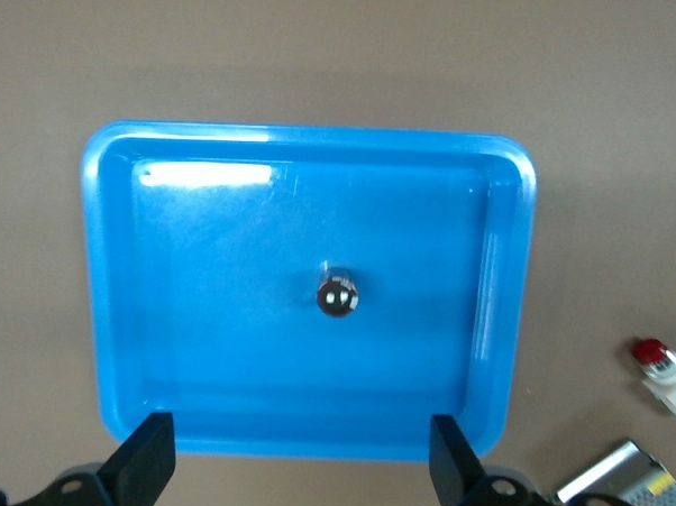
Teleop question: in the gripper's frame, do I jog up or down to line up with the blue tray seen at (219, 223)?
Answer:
up
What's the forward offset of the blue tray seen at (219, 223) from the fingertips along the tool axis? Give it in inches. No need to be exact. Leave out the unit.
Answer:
8
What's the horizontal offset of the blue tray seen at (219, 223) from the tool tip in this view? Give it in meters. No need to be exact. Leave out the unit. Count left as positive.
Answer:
0.08
